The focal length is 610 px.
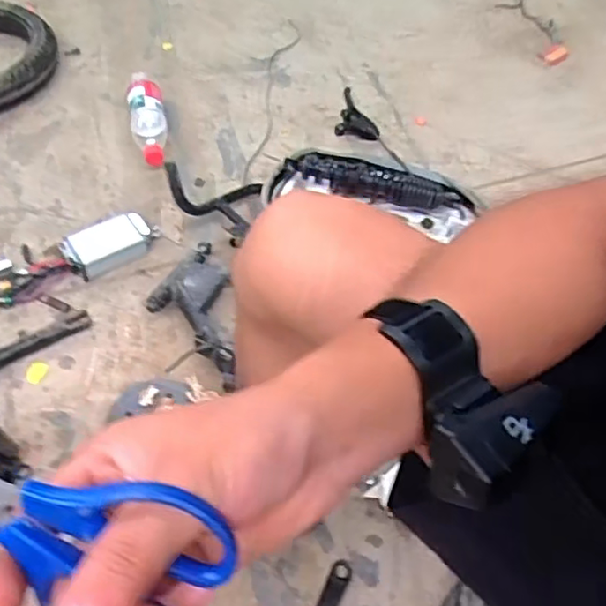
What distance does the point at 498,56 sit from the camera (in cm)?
133.5

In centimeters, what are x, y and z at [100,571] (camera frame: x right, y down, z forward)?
(-6.2, 8.2, 19.3)

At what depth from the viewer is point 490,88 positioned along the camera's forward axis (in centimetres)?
123.3

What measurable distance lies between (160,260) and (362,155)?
39.3cm

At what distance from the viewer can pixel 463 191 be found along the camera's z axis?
101.2cm

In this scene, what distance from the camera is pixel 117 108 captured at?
3.591 feet

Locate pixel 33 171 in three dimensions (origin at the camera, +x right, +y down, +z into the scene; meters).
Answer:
(-0.456, -0.223, 1.007)

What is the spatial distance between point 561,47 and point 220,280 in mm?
938

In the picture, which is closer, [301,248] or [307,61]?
[301,248]

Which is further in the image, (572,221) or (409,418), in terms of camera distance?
(572,221)

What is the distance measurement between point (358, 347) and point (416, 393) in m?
0.034

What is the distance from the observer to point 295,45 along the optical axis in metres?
1.216

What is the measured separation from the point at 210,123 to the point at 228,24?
0.267 m

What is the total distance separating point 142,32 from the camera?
47.65 inches

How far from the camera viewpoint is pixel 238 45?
120.1 centimetres

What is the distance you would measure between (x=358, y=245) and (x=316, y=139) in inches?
29.87

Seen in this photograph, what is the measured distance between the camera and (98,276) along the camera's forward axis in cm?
91.2

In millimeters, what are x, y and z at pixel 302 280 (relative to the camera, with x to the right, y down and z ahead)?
(-1, -14, 370)

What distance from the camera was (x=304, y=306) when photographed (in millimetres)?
373

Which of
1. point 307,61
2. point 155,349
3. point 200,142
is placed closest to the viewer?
point 155,349

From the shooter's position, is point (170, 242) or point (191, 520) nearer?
point (191, 520)

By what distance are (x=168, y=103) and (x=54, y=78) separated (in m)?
0.228

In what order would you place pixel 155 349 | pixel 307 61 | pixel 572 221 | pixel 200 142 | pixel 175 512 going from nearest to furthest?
pixel 175 512
pixel 572 221
pixel 155 349
pixel 200 142
pixel 307 61
